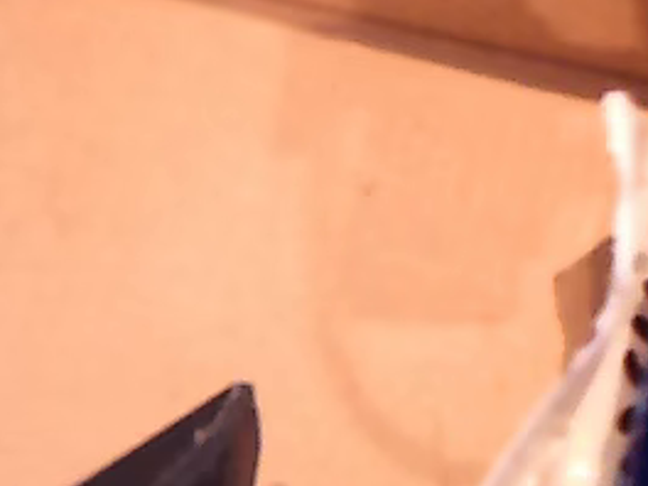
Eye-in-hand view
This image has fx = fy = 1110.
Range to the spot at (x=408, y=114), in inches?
10.5 in
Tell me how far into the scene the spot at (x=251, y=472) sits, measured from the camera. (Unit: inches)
5.3 in
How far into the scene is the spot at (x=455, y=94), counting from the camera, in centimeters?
26.5 cm
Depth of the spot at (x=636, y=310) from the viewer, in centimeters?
13.1 cm
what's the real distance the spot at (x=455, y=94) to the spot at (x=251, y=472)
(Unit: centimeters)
15.0 cm
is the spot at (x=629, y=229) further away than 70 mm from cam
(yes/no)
Yes
